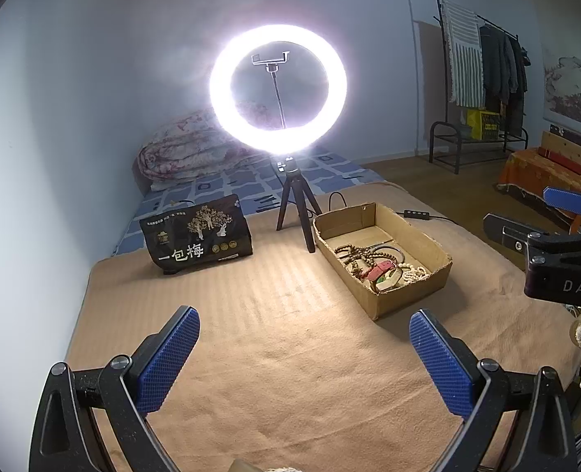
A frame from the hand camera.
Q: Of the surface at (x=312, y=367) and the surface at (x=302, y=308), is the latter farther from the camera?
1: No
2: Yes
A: 2: Yes
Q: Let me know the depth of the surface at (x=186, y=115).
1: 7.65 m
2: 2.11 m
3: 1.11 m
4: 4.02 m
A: 3: 1.11 m
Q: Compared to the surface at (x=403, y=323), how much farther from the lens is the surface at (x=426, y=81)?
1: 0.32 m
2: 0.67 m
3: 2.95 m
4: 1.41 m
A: 4: 1.41 m
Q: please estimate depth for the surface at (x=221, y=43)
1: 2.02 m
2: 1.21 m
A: 2: 1.21 m
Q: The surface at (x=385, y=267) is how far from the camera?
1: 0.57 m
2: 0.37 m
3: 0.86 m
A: 2: 0.37 m
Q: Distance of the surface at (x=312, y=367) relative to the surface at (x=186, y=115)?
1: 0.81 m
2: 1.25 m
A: 2: 1.25 m
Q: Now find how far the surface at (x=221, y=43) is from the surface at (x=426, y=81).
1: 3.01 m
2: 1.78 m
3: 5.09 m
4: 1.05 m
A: 2: 1.78 m
